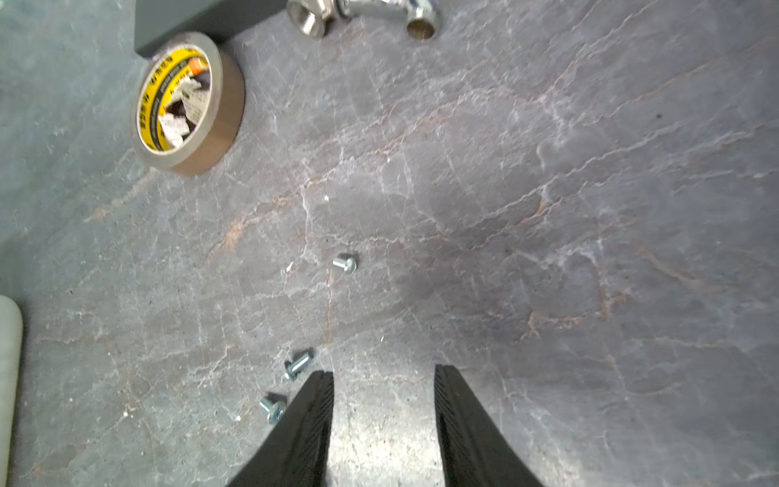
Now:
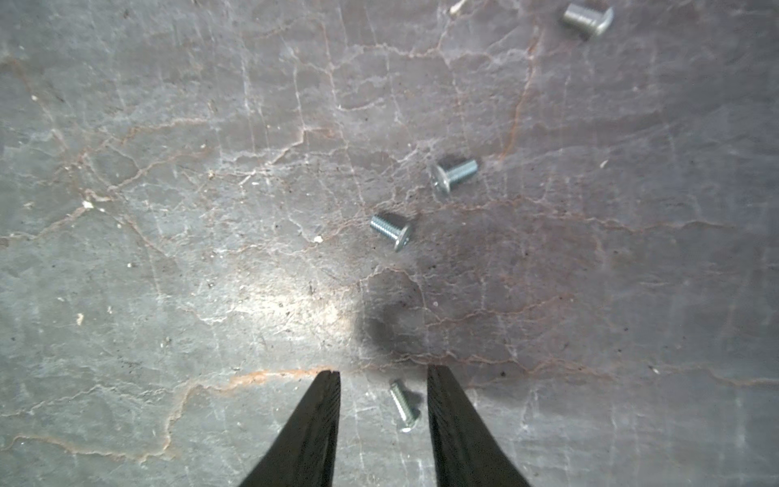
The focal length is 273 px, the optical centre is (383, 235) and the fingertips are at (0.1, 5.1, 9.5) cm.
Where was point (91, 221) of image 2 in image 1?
[126, 425]
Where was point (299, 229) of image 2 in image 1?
[228, 413]
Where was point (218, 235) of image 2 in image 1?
[187, 424]
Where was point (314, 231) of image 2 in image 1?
[236, 413]
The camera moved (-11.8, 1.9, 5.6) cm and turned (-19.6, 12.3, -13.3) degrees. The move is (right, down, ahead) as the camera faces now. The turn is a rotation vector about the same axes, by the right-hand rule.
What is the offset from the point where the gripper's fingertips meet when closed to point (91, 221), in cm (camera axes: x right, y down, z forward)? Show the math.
Match in image 1: (126, 425)
Lens distortion: small
With the camera's turn undone = (126, 425) rotated by (19.6, -12.3, 13.3) degrees = (6, 267)
Parallax in x = 6 - 91 = -85 px
Pixels from centre = 6 - 383 = -377 px
Depth = (focal length * move right - pixels from centre * move ahead) / parallax = (273 * (-11.8) - (-377) * 5.6) / (-85) = (-3221.4 - (-2111.2)) / (-85) = -1110.2 / (-85) = 13.1 cm
Right of the camera = (x - centre x) * depth / focal length = (91 - 383) * 13.1 / 273 = -14.0 cm
Down from the camera = (y - centre y) * depth / focal length = (221 - 235) * 13.1 / 273 = -0.7 cm
Offset = (right, down, depth) - fingertips = (-14.0, -0.7, 13.1) - (0.1, 5.1, 9.5) = (-14.1, -5.8, 3.6) cm
Would closing now pinch that exact spot? no
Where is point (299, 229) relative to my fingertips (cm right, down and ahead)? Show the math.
Match in image 1: (228, 413)
Lens distortion: small
With the camera's turn undone = (228, 413) rotated by (19.6, -12.3, 13.3) degrees = (138, 273)
Parallax in x = 138 - 299 = -161 px
Pixels from centre = 138 - 383 = -245 px
Depth = (focal length * move right - pixels from centre * move ahead) / parallax = (273 * (-11.8) - (-245) * 5.6) / (-161) = (-3221.4 - (-1372)) / (-161) = -1849.4 / (-161) = 11.5 cm
Right of the camera = (x - centre x) * depth / focal length = (299 - 383) * 11.5 / 273 = -3.5 cm
Down from the camera = (y - centre y) * depth / focal length = (229 - 235) * 11.5 / 273 = -0.3 cm
Offset = (right, down, depth) - fingertips = (-3.5, -0.3, 11.5) - (0.1, 5.1, 9.5) = (-3.6, -5.4, 2.0) cm
Would closing now pinch that exact spot? no
